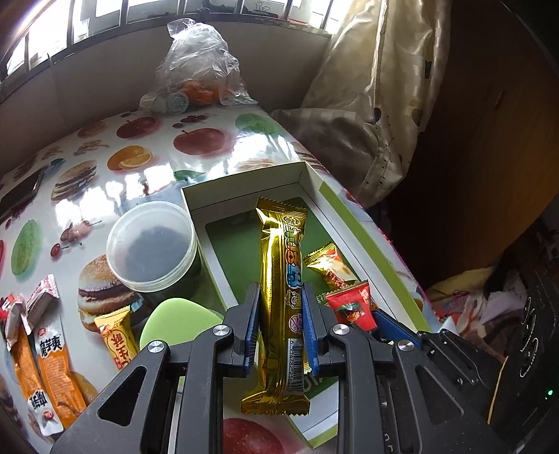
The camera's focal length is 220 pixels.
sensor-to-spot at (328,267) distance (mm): 185
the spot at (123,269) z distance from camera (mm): 112
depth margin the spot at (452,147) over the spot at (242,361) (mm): 468
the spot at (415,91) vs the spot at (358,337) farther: spot at (415,91)
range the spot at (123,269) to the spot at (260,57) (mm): 596
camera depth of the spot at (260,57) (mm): 432
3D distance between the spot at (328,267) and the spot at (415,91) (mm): 545
